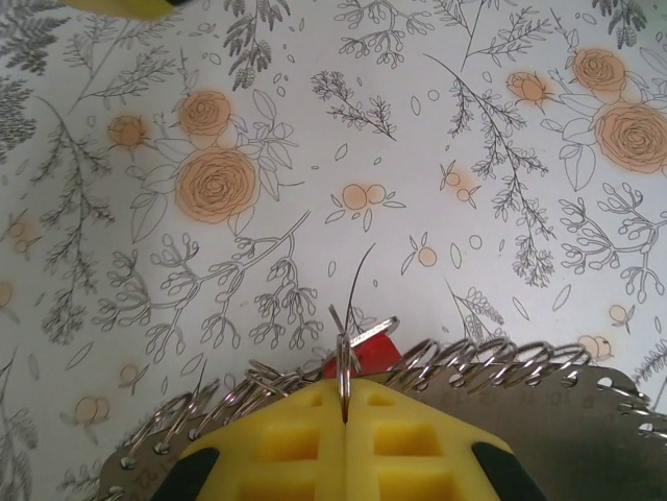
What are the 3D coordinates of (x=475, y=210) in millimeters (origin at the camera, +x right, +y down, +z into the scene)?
(63, -18, 184)

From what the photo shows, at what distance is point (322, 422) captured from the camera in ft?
0.234

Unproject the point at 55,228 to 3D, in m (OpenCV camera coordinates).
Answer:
(-0.130, -0.011, 0.186)

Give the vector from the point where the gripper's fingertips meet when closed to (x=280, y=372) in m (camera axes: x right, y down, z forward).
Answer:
(-0.024, 0.014, 0.069)

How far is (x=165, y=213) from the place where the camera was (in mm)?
187

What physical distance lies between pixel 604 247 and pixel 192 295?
18.1 centimetres

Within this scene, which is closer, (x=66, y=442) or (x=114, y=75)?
(x=66, y=442)

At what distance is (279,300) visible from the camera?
0.172 metres

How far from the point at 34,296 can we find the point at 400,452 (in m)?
0.177

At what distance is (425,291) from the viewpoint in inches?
6.78

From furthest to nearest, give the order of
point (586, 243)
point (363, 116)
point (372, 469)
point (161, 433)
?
point (363, 116), point (586, 243), point (161, 433), point (372, 469)

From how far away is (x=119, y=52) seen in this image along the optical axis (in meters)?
0.218

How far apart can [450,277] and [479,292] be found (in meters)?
0.014

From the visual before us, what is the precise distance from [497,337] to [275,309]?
92mm

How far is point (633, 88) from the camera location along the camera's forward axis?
20.3 centimetres

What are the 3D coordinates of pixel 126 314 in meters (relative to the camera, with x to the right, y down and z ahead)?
(-0.090, 0.027, 0.172)

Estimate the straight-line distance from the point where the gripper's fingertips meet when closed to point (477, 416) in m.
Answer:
0.074

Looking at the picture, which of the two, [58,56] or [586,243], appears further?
[58,56]

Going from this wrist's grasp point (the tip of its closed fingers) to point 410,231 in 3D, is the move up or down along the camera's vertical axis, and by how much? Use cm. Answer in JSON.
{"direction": "up", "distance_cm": 4.3}

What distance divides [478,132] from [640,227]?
0.083 meters

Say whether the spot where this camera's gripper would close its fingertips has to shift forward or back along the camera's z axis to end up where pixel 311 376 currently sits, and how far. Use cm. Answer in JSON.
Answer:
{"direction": "forward", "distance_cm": 6.9}

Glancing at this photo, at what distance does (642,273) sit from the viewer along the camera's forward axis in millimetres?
172

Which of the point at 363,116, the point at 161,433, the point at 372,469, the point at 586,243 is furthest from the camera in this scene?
the point at 363,116

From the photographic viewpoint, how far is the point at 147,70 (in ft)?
0.701

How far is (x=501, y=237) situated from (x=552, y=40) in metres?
0.119

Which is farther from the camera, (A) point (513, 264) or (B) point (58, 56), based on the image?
(B) point (58, 56)

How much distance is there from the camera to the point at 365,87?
0.679ft
